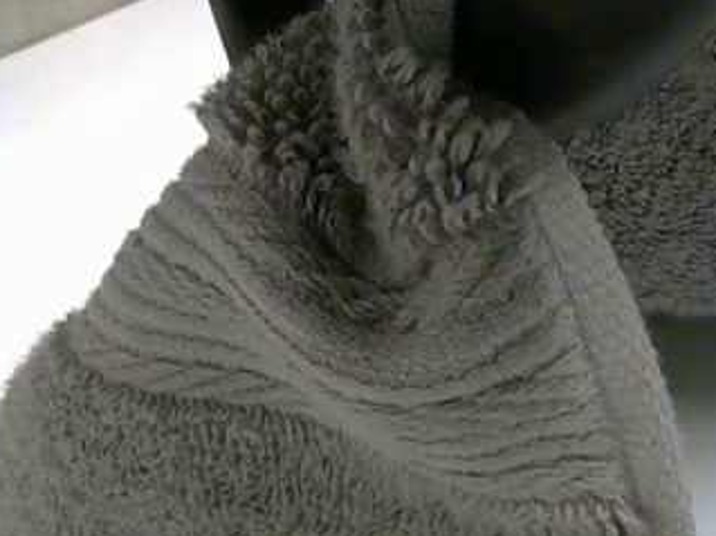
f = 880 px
Prompt: Could you estimate how far point (171, 39) is from the camera? (in centimetres)
Response: 60.9 cm.

Prompt: Could you estimate how far point (12, 108) is from the camera? (in centimetres)
Response: 57.6 cm.

Prompt: Could you estimate how far point (84, 115) is from the camera? (in centimetres)
Response: 54.8 cm.

Prompt: Could you estimate how far point (124, 99) is from the camera? (in centimetres)
Response: 55.3 cm.

Prompt: Could you estimate how far point (48, 207) is from the camera? (in centimetres)
Response: 47.1 cm.

